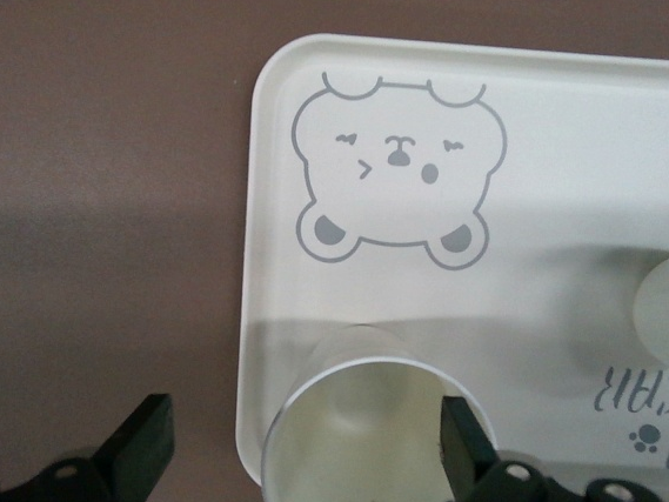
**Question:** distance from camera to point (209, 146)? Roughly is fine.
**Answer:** Around 22 centimeters

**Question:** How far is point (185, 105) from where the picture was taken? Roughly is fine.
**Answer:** Around 22 centimeters

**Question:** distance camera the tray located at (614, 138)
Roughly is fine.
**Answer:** Around 22 centimeters

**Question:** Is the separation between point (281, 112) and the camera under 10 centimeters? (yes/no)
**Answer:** No

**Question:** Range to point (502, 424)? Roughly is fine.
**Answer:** Around 23 centimeters

